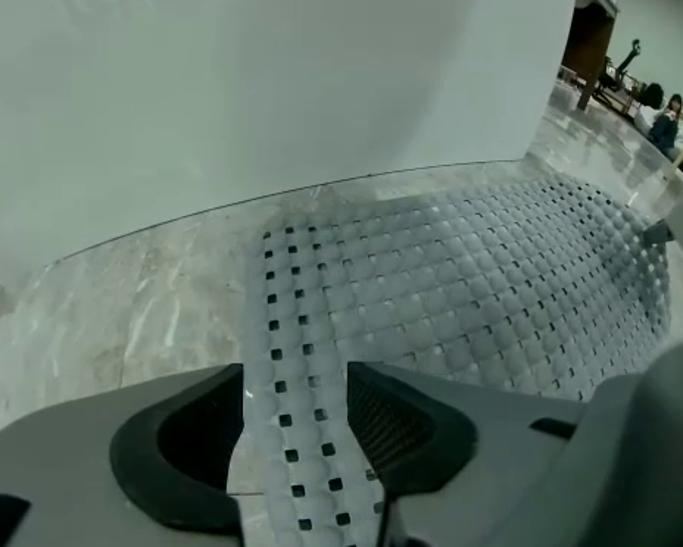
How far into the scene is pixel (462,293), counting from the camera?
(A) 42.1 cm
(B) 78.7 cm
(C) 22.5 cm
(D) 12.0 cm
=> C
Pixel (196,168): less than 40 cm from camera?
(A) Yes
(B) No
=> A
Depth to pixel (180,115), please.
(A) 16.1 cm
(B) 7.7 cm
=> A
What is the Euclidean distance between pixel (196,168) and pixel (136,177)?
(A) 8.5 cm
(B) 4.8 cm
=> A
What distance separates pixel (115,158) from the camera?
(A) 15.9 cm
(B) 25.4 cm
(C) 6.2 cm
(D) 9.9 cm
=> A
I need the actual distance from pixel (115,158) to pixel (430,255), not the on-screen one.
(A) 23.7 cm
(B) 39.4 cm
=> B
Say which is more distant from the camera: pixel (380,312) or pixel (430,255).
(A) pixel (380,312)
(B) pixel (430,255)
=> B
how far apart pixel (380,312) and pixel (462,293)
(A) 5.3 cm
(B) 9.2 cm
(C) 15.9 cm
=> B
